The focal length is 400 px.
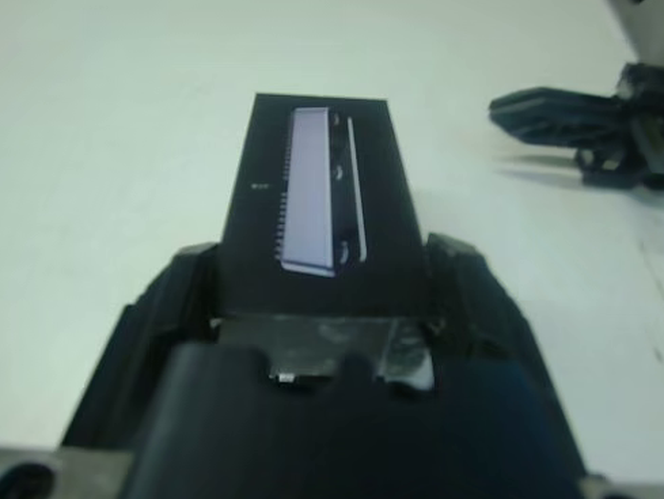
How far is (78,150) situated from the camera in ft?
1.041

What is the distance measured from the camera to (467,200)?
275 millimetres

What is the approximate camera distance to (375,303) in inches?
3.90

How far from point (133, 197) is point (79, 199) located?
3.9cm

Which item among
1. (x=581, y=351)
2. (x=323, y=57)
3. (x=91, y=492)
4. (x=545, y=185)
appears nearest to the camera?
(x=91, y=492)

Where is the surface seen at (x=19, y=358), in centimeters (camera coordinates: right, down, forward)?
(-16.8, 5.8, 20.7)

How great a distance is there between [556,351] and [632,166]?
0.143 m

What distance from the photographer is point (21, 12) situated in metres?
0.491

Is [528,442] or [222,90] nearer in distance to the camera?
[528,442]

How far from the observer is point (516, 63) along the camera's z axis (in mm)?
386

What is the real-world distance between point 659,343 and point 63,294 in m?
0.332

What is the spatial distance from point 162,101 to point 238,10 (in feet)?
0.602

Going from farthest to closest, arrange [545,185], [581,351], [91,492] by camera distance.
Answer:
[545,185] → [581,351] → [91,492]

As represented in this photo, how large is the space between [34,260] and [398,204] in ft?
0.794

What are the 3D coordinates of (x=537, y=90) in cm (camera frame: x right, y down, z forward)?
(13.0, -10.0, 26.4)

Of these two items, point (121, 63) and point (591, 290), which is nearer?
point (591, 290)

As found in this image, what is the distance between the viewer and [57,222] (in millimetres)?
269

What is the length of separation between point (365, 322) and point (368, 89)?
0.310m

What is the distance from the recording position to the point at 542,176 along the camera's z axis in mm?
289

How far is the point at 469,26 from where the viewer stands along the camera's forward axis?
432 mm

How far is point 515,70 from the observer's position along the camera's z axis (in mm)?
377

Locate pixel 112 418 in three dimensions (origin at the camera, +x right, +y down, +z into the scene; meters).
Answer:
(-0.034, 0.026, 0.060)

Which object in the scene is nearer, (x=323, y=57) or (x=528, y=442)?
(x=528, y=442)
